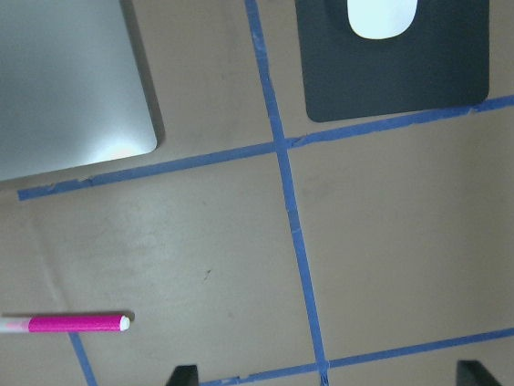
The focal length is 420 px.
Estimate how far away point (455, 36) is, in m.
0.366
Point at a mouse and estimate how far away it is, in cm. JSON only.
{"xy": [383, 15], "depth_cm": 34.9}
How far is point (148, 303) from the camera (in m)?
0.431
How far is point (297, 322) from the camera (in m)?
0.442
